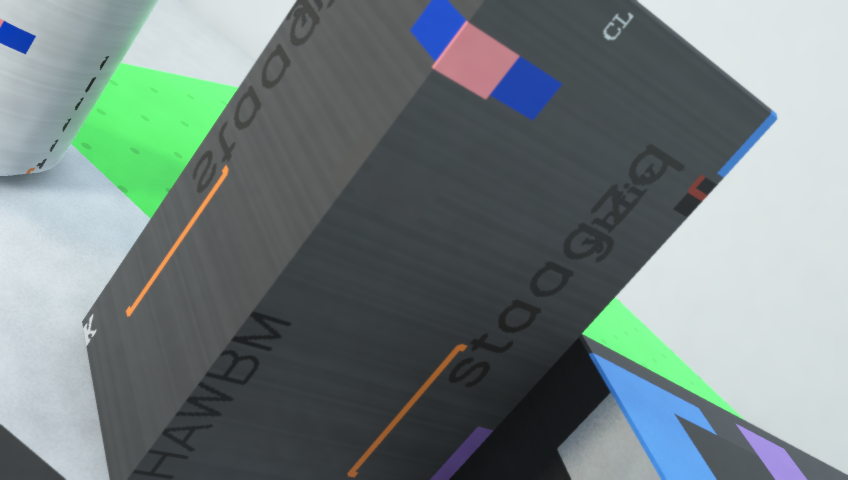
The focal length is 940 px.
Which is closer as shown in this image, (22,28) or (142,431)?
(142,431)

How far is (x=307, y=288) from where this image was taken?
197 millimetres

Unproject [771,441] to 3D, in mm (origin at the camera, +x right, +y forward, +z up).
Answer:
(105, 284, -61)

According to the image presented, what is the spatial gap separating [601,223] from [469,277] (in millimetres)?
34

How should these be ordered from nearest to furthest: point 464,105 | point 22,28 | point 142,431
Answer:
1. point 464,105
2. point 142,431
3. point 22,28

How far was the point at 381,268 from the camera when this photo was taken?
20.1 centimetres

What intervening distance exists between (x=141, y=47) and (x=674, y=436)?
112.52 inches

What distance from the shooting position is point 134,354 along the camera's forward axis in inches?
8.97

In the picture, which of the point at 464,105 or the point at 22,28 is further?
the point at 22,28

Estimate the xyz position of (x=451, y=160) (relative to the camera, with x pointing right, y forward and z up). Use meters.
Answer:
(0.006, 0.190, 0.016)

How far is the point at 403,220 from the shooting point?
195mm

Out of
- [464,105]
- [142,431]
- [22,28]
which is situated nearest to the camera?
[464,105]

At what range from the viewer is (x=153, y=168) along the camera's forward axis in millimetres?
358

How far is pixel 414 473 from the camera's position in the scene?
0.254 m

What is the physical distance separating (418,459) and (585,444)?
47 millimetres

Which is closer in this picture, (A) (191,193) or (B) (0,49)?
(A) (191,193)

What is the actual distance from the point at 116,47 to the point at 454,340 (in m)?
0.138

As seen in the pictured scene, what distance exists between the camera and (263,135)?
8.43 inches

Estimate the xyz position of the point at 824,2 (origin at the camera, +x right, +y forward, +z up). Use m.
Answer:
(1.372, 3.210, 0.814)

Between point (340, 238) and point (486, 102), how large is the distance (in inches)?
1.59

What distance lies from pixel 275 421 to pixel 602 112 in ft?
0.336

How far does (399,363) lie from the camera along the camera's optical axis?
223 millimetres

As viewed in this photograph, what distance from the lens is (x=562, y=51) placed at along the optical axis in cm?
18.4
